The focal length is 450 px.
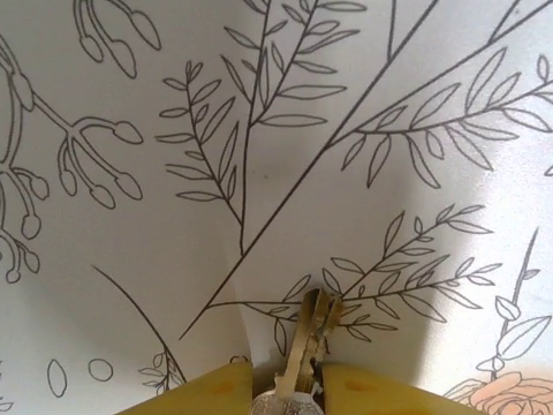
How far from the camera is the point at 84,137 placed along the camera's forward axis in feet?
0.241

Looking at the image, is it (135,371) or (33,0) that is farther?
(135,371)

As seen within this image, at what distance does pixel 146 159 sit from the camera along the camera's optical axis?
74 millimetres

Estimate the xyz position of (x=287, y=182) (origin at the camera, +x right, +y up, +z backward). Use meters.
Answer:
(0.002, 0.004, -0.073)

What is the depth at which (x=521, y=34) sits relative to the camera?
6.1cm

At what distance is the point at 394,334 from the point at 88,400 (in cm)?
6.9

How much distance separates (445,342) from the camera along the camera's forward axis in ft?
0.275

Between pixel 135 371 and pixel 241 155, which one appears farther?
pixel 135 371

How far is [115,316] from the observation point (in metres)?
0.089

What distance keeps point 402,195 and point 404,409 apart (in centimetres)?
3.4

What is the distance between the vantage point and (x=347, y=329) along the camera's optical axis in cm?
8.5

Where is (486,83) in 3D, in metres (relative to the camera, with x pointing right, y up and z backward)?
(0.030, 0.018, -0.064)

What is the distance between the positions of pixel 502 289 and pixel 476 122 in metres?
0.031

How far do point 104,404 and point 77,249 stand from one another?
40 mm

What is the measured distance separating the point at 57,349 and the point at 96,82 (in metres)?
0.058

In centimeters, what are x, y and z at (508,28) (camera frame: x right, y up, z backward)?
(3.2, 2.4, -6.1)

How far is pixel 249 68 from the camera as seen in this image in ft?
0.218

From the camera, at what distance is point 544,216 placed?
0.234 ft

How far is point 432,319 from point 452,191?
0.026 metres

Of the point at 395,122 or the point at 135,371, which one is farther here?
the point at 135,371

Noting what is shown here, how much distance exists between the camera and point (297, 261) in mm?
79
